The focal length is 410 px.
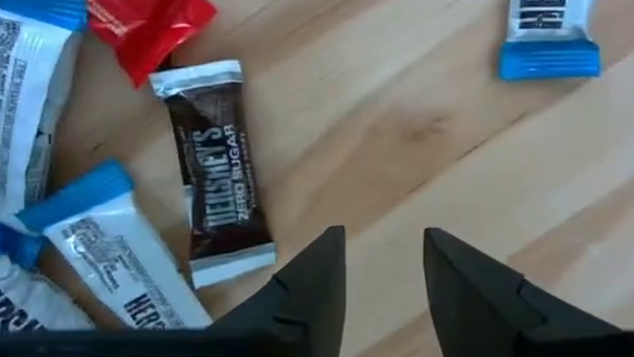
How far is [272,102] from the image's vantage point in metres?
0.147

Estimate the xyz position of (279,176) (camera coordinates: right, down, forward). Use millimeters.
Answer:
(-13, -1, 153)

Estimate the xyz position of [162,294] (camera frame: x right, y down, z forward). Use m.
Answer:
(-0.055, 0.042, 0.152)

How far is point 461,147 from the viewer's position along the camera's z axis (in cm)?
15.1

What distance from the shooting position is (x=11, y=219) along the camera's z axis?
143mm

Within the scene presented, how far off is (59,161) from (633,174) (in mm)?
219

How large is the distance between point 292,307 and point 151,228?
103 mm

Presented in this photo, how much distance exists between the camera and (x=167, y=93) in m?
0.139

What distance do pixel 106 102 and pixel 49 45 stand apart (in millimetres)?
24

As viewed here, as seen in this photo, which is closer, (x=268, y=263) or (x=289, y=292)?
(x=289, y=292)

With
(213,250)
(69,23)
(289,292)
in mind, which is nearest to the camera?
(289,292)

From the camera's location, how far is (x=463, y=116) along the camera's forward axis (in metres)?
0.148

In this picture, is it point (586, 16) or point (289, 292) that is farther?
point (586, 16)

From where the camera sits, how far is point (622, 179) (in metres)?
0.154

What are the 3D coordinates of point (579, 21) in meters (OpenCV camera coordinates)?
(0.092, -0.055, 0.134)

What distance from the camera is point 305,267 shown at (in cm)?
8.0

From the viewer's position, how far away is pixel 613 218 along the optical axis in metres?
0.158

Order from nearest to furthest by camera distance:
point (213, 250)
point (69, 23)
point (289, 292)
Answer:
point (289, 292), point (69, 23), point (213, 250)

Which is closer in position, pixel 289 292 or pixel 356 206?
pixel 289 292

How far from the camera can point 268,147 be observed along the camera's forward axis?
151 millimetres

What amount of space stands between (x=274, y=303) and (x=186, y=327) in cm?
10.4

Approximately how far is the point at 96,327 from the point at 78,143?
68 millimetres

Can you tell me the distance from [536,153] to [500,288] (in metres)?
0.103
